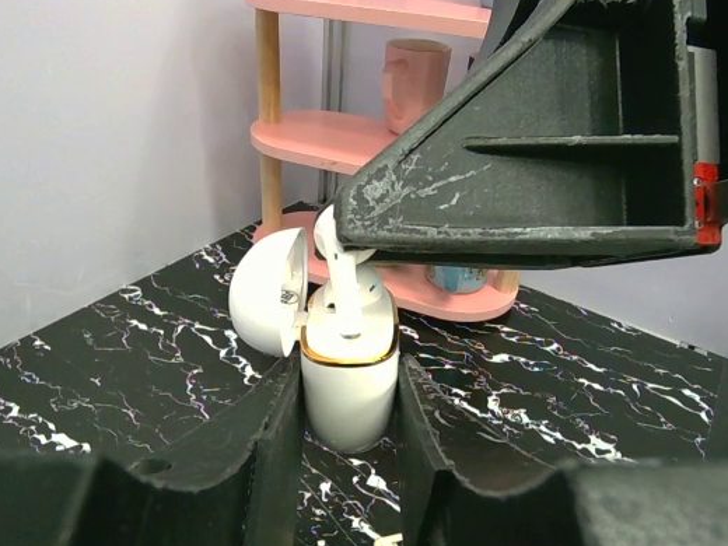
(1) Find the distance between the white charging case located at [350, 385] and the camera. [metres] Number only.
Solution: 0.116
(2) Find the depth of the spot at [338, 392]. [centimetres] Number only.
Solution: 11.7
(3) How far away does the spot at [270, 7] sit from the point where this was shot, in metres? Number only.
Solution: 0.612
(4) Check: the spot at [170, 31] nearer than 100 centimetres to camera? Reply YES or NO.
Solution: YES
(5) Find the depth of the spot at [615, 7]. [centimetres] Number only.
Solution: 13.1
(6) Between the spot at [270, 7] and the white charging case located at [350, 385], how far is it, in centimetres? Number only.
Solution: 59.7
